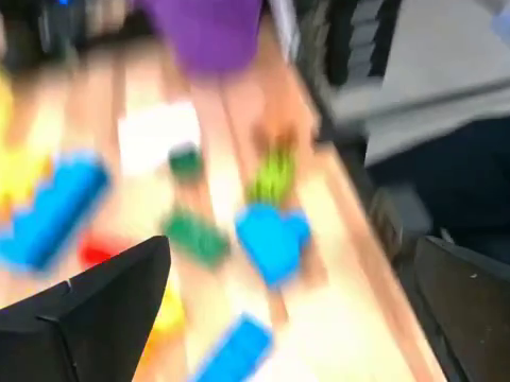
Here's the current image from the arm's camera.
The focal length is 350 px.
How far do the arm's fingertips sit from the purple cup?
Options: 26 inches | 7 inches | 4 inches | 14 inches
14 inches
